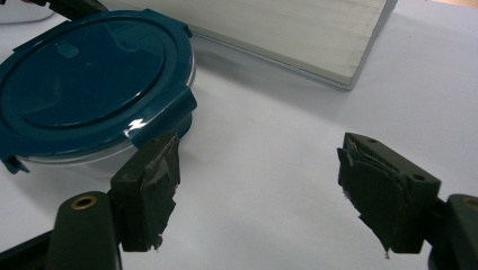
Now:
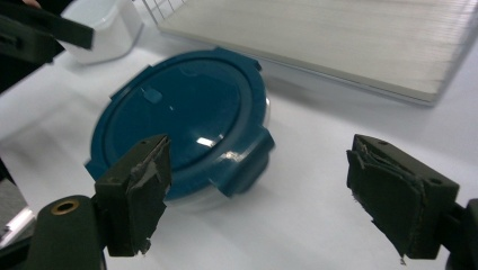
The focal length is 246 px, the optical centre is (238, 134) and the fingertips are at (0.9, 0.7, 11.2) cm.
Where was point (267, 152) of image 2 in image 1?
[190, 112]
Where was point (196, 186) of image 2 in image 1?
[109, 142]
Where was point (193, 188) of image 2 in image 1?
[103, 143]
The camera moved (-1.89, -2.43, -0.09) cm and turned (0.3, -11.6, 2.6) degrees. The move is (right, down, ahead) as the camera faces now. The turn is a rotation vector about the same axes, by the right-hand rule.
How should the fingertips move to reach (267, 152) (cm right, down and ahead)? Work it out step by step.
Same point in image 1: (190, 112)
Lens distortion: small
Without the rotation = (190, 112) rotated by (-0.3, 11.6, -2.6) degrees = (239, 115)
Disparity in y = 115 - 152 = -37 px
Pixels from centre = 115 - 134 = -19 px
Depth = (focal length · move down - pixels from centre · move ahead) / disparity = (246 · (-2.43) - (-19) · (-0.09)) / (-37) = (-597.78 - 1.71) / (-37) = -599.49 / (-37) = 16.2 cm
Right of the camera = (x - centre x) · depth / focal length = (267 - 238) · 16.2 / 246 = 1.9 cm
Down from the camera = (y - centre y) · depth / focal length = (152 - 134) · 16.2 / 246 = 1.2 cm
Offset = (right, down, depth) - fingertips = (1.9, 1.2, 16.2) - (0.9, 0.7, 11.2) = (1.0, 0.5, 5.0) cm
If I closed now, would that point be between the fingertips? no
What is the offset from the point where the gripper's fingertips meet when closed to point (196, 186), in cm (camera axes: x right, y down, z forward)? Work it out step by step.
Same point in image 1: (109, 142)
Lens distortion: small
Without the rotation = (109, 142) rotated by (-0.3, 11.6, -2.6) degrees = (168, 147)
Disparity in y = 147 - 186 = -39 px
Pixels from centre = 147 - 134 = 13 px
Depth = (focal length · move down - pixels from centre · move ahead) / disparity = (246 · (-2.43) - 13 · (-0.09)) / (-39) = (-597.78 - (-1.17)) / (-39) = -596.61 / (-39) = 15.3 cm
Right of the camera = (x - centre x) · depth / focal length = (196 - 238) · 15.3 / 246 = -2.6 cm
Down from the camera = (y - centre y) · depth / focal length = (186 - 134) · 15.3 / 246 = 3.2 cm
Offset = (right, down, depth) - fingertips = (-2.6, 3.2, 15.3) - (0.9, 0.7, 11.2) = (-3.5, 2.5, 4.1) cm
If I closed now, would that point be between the fingertips? no
